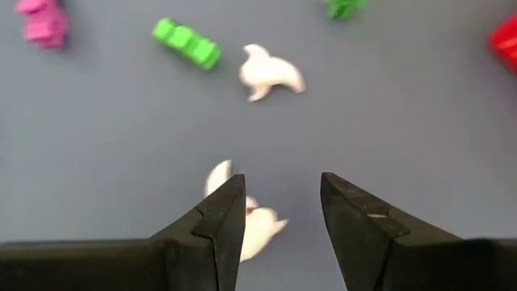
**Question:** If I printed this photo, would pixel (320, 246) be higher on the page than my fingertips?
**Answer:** no

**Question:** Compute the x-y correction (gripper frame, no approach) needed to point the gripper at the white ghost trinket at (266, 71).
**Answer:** left: 0.6 cm and up: 4.4 cm

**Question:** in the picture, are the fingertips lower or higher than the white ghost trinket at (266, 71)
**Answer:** lower

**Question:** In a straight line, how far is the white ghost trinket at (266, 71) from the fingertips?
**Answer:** 5.9 cm

